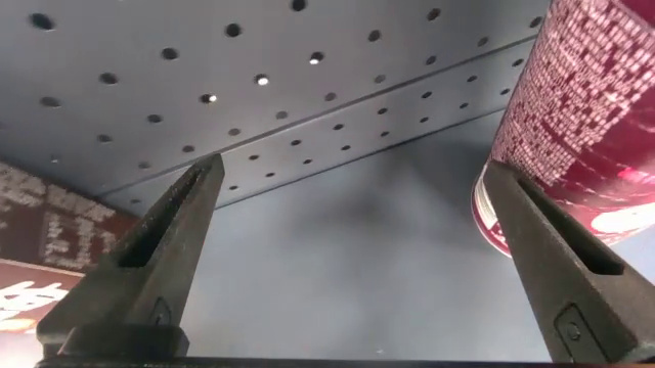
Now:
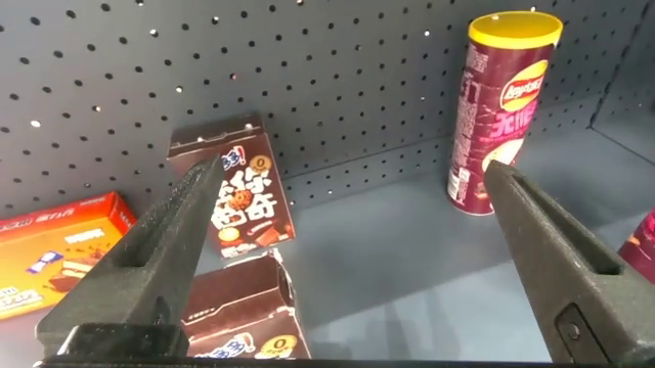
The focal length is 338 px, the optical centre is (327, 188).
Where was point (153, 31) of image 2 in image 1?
out of view
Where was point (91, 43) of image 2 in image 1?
out of view
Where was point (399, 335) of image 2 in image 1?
out of view
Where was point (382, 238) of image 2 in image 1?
[330, 310]
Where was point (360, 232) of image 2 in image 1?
[289, 290]
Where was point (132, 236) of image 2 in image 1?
on the gripper
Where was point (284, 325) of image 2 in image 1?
out of view
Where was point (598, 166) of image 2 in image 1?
out of view
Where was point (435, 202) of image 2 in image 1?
[457, 215]
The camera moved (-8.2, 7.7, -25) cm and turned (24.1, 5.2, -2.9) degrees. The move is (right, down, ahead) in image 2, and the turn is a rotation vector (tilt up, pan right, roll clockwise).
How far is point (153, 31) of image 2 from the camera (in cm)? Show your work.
Same point in image 1: out of view, so can't triangulate
Depth ≈ 27.2 cm
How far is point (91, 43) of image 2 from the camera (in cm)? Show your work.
Same point in image 1: out of view, so can't triangulate
Depth ≈ 26.3 cm
